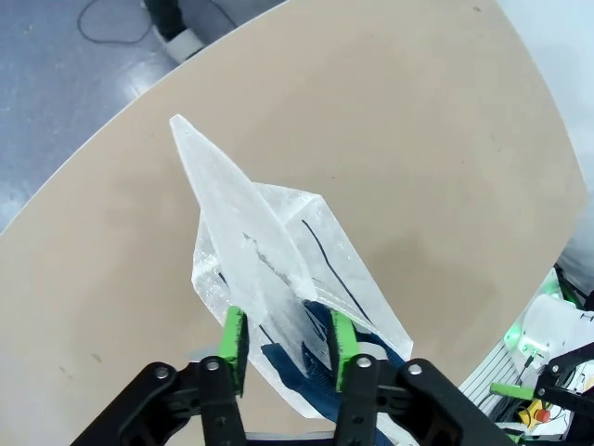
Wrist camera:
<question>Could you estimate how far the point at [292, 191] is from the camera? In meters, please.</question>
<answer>0.352 m</answer>
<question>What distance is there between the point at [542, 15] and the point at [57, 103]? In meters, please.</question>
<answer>1.743 m</answer>
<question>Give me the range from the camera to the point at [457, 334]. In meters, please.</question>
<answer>0.435 m</answer>
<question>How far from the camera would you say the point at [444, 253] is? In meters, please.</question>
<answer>0.417 m</answer>
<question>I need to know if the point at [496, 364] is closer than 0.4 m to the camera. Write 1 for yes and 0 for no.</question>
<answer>0</answer>
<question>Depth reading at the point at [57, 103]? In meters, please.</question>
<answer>1.038 m</answer>
